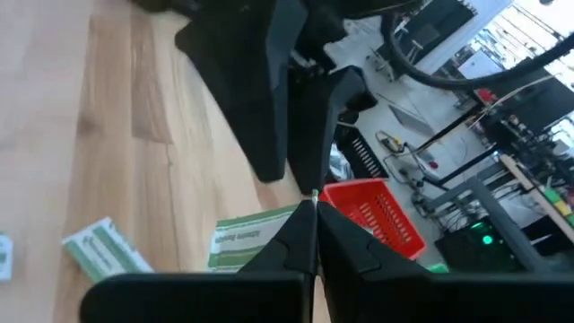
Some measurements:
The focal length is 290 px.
Does pixel (49,132) appear closer to the camera than pixel (429,208) in this picture? -> yes
Pixel (474,64) is how far from the camera? -> around 188 inches
how far is it pixel (63,229) to pixel (474,64) -> around 230 inches
So how far is pixel (508,20) from pixel (123,103)? -> around 232 inches
Could you work out the distance between pixel (49,132) and pixel (429,208)? -> around 126 inches
depth from camera for pixel (276,65) -> around 5 inches
how far away is pixel (508,20) from the camera in this shot -> around 175 inches
How much deeper does pixel (123,103) sit in the image than pixel (63,229)? -> around 4 inches
